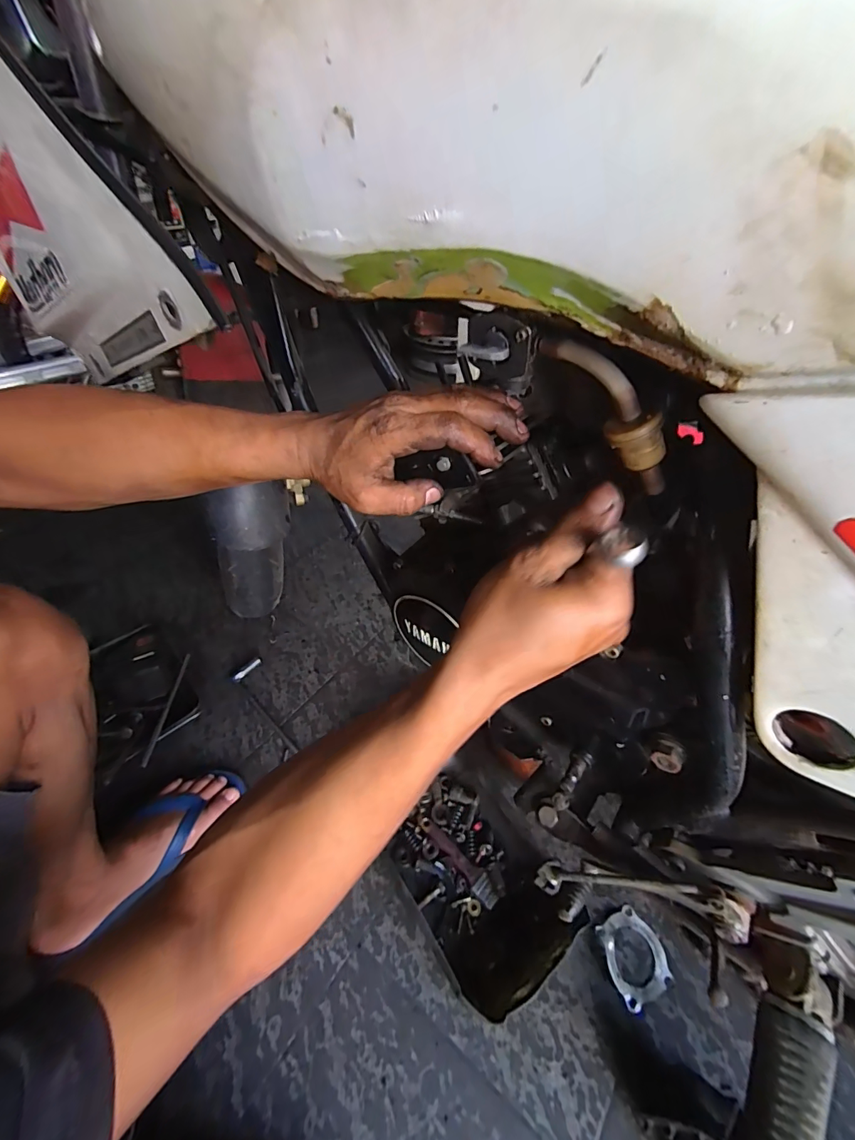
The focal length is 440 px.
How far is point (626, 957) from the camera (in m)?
0.528
